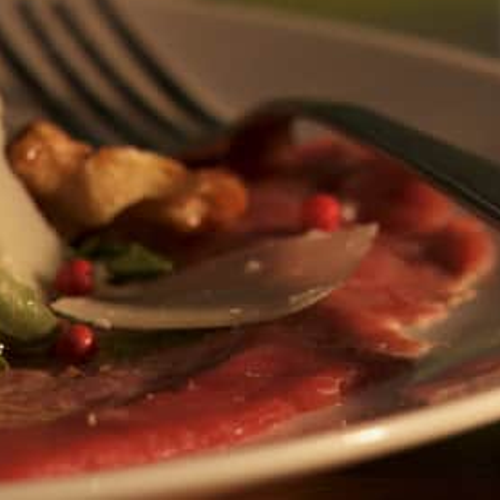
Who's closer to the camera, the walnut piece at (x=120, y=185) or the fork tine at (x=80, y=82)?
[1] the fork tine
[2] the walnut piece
2

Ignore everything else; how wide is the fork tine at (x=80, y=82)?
0.3 centimeters

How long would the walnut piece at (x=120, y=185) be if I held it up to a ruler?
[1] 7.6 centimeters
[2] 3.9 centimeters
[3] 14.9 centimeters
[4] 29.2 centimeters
2

